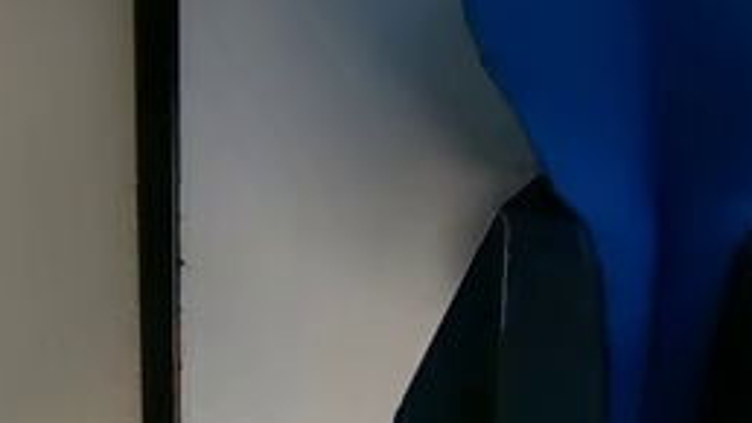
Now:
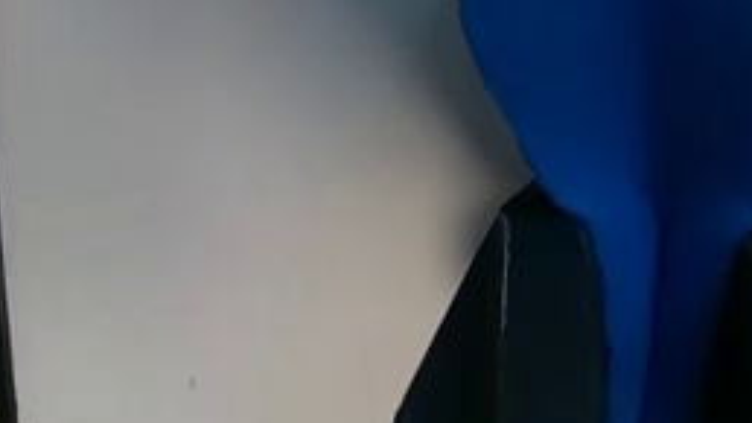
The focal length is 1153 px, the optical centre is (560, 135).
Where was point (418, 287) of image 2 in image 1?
out of view
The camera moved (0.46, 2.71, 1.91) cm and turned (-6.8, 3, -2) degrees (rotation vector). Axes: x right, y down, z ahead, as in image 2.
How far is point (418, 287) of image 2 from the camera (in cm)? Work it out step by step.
In image 1: out of view, so can't triangulate
Depth by eye ≈ 14.3 cm
